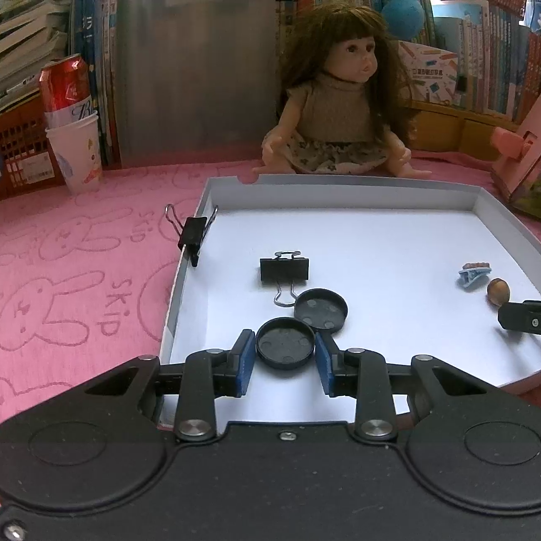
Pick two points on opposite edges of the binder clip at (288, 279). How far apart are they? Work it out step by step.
True size ~ 3.3 cm
Edges: (260, 279), (307, 279)
Size in the image = 307 - 260 = 47 px
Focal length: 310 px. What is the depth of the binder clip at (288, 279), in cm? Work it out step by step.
Depth = focal length * true size / size in the image = 310 * 3.3 / 47 = 21.8 cm
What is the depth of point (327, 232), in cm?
27.2
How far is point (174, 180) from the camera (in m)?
0.354
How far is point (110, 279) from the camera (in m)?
0.218
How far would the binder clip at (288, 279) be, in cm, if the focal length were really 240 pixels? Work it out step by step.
Depth = focal length * true size / size in the image = 240 * 3.3 / 47 = 16.9 cm
